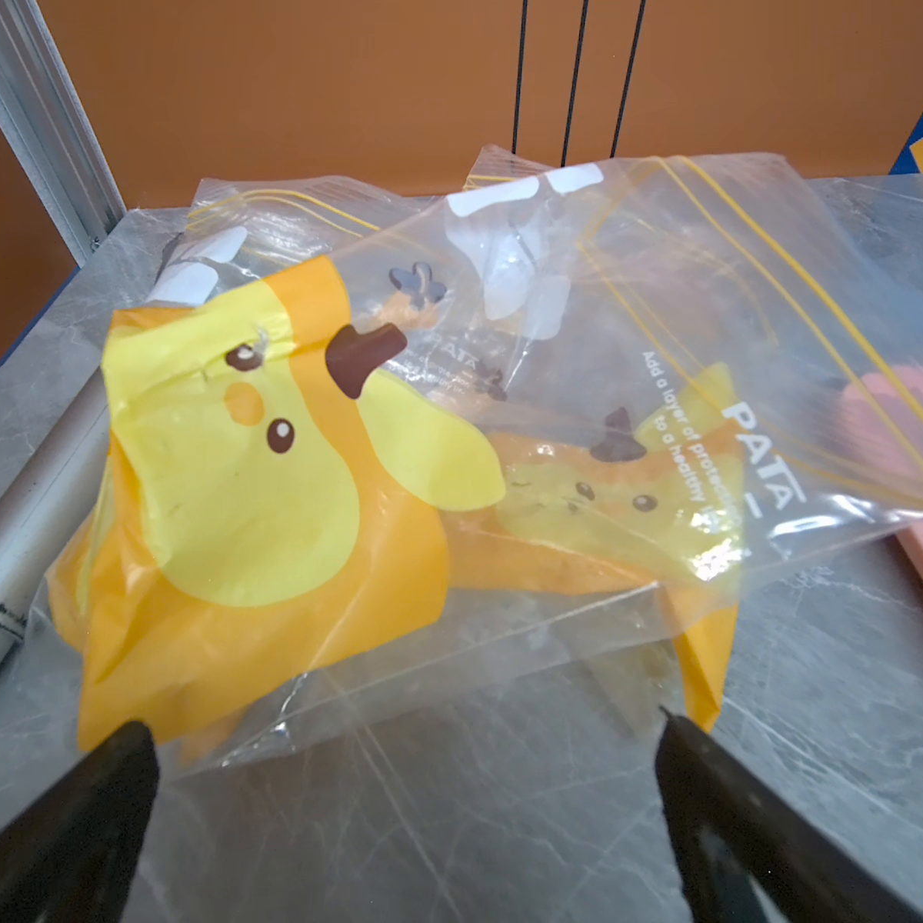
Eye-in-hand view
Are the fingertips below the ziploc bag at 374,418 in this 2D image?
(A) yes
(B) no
A
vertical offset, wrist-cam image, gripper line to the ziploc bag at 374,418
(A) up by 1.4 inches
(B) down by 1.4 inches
A
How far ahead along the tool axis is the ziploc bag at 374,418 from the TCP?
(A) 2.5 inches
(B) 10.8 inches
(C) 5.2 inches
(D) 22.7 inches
A
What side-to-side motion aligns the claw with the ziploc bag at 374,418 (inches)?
left by 0.3 inches
